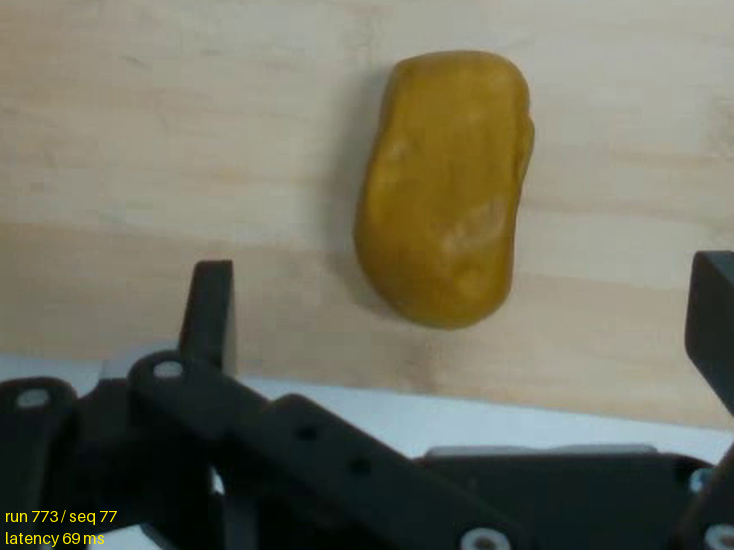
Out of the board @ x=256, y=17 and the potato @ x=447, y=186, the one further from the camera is the board.
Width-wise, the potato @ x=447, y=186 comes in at 5cm.
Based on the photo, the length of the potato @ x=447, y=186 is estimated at 9cm.
